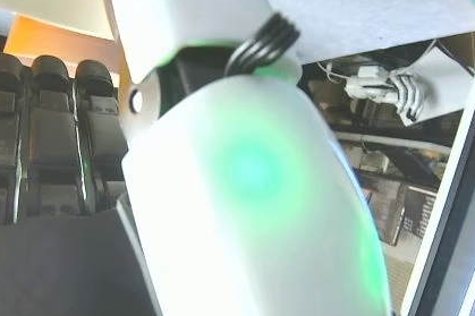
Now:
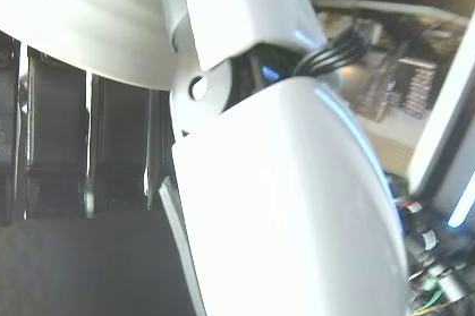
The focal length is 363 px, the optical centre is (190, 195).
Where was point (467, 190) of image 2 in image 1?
out of view
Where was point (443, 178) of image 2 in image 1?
out of view
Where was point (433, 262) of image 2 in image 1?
out of view
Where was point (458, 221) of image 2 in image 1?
out of view
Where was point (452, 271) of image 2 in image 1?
out of view
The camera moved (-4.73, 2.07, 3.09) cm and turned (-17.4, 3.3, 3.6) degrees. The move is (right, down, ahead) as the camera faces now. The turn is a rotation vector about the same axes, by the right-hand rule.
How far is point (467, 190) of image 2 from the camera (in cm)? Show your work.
Same point in image 1: out of view, so can't triangulate
Estimated depth ≈ 42.6 cm
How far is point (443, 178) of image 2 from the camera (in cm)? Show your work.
Same point in image 1: out of view, so can't triangulate
Estimated depth ≈ 45.4 cm
